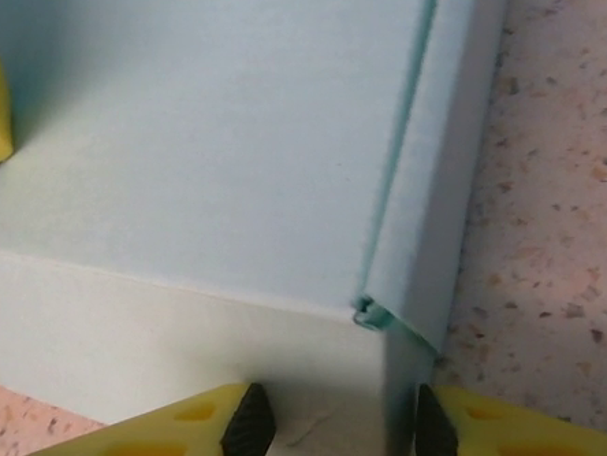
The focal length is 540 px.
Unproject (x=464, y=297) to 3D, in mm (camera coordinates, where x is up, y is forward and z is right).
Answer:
(-14, 107, 33)

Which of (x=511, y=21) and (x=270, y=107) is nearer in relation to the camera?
(x=270, y=107)

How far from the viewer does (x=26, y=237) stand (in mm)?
100

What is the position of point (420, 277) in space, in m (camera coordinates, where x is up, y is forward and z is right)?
(-0.007, 0.078, 0.017)

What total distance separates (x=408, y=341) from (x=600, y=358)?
4.0 cm

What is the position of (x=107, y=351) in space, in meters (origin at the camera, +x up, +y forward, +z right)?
(-0.024, 0.109, -0.039)

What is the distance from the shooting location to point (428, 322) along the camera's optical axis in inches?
3.51

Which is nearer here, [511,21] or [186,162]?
[186,162]

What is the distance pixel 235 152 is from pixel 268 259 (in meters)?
0.021

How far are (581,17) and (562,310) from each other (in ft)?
0.224

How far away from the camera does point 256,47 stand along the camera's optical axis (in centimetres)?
9.8

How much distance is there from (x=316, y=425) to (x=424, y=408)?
18mm

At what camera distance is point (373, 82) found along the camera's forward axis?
0.085m

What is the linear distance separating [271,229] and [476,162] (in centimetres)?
5.5

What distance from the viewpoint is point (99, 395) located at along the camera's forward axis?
4.91 inches

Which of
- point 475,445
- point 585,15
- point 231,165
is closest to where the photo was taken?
point 475,445

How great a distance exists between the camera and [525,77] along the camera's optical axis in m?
0.118

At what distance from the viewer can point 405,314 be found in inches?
2.89

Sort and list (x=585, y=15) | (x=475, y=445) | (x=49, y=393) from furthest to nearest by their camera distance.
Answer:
(x=49, y=393)
(x=585, y=15)
(x=475, y=445)

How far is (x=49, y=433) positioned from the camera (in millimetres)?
138

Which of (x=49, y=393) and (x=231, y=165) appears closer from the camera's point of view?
(x=231, y=165)

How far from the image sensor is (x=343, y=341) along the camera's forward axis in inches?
2.93

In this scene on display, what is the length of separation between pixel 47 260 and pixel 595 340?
0.326 ft
